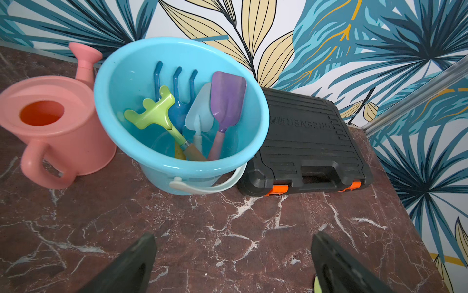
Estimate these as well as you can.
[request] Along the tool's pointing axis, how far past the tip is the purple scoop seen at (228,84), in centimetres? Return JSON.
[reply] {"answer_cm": 24.7}
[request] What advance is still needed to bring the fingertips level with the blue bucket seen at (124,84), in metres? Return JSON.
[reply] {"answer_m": 0.167}
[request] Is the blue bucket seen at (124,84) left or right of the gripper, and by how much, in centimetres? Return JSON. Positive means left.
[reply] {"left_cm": 14.5}
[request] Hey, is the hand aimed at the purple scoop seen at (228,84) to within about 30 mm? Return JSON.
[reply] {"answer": false}
